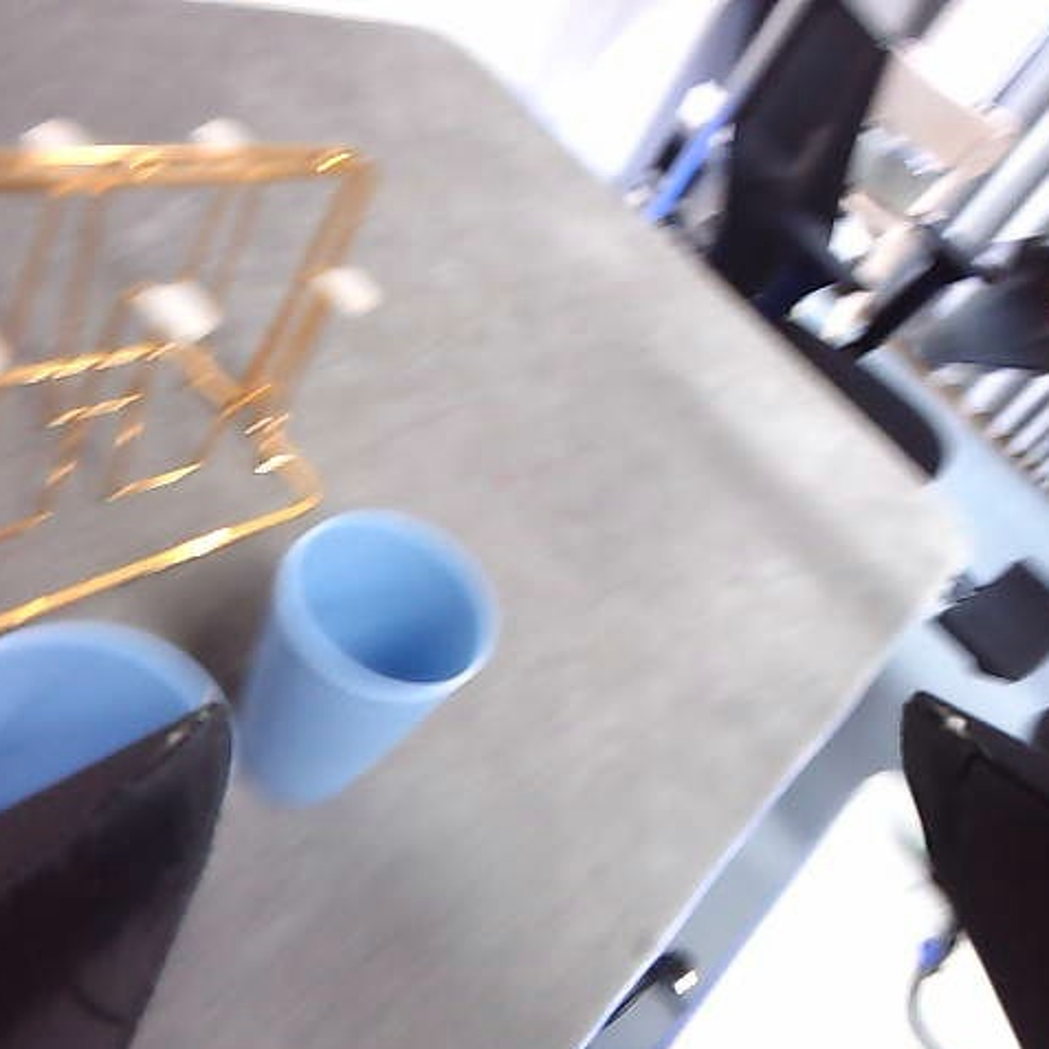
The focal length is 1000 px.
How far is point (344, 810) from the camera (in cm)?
43.2
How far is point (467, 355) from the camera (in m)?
0.713
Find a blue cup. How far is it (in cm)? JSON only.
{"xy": [383, 616], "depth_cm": 42.8}
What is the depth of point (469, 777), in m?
0.474
